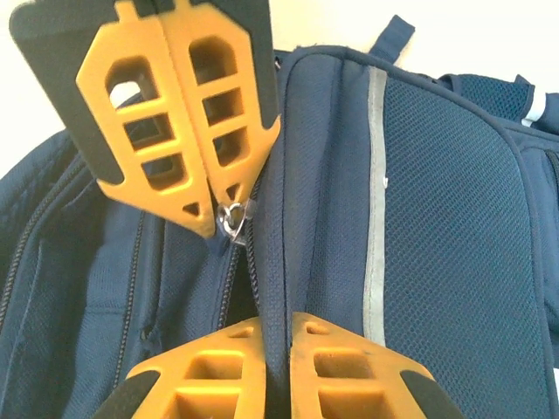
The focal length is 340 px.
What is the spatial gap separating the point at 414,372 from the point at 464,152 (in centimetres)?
12.6

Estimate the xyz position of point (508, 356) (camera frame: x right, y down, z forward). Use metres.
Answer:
(0.092, 0.059, 0.135)

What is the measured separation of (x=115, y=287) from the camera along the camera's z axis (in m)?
0.128

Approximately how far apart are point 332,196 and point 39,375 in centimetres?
11.9

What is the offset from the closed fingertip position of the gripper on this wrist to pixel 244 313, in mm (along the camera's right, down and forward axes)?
(-11, 0, 14)

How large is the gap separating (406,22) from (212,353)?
36.2cm

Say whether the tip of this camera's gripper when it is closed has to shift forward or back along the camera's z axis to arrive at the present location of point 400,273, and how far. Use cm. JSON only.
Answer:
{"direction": "forward", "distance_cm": 2.9}

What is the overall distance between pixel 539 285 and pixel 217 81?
17.0cm

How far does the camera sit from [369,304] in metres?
0.113

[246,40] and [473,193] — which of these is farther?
[473,193]

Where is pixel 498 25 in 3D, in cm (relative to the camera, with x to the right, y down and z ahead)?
(23.9, -19.6, 36.8)

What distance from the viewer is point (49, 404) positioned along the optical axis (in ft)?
0.390

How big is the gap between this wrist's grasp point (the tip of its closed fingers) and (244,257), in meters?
0.025

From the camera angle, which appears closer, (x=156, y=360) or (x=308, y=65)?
(x=156, y=360)

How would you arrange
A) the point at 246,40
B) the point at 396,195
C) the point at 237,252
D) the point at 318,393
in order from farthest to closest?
the point at 396,195
the point at 237,252
the point at 246,40
the point at 318,393

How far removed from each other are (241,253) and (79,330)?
74 mm

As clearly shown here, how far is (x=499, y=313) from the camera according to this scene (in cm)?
13.9

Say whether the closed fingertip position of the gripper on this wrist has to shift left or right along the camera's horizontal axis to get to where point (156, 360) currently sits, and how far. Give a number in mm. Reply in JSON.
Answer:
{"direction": "left", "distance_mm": 24}

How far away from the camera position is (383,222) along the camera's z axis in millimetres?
125

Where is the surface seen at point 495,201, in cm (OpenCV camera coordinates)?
(10.2, -0.3, 16.0)

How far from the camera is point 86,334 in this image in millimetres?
126

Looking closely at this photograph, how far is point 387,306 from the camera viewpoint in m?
0.117

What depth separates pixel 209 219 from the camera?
0.103m

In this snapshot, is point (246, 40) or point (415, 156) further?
point (415, 156)

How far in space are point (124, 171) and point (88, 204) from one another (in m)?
0.069

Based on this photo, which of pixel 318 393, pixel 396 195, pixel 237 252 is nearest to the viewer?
pixel 318 393

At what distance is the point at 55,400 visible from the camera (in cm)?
12.0
